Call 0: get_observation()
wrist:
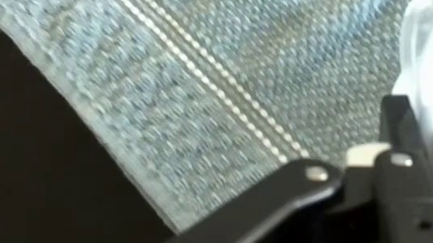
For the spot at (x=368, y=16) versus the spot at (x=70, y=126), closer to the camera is the spot at (x=368, y=16).
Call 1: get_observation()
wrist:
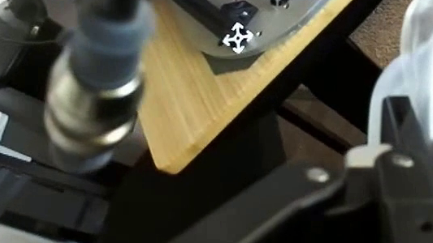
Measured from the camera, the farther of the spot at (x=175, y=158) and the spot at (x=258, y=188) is the spot at (x=175, y=158).
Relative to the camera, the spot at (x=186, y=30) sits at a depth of 29.0 in.
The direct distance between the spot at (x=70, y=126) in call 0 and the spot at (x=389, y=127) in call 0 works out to 8.0 in.
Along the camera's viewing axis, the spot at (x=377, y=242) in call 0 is 4.8 in out.
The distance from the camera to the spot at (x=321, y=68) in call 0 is 10.9 in.
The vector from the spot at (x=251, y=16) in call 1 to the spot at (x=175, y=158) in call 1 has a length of 6.7 in.
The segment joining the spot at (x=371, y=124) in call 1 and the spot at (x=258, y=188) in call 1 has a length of 2.5 in.
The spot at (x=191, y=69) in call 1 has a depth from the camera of 27.4 in.
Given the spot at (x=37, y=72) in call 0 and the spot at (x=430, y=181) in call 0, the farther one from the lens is the spot at (x=37, y=72) in call 0.
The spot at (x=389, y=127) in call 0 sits 5.8 in from the camera.
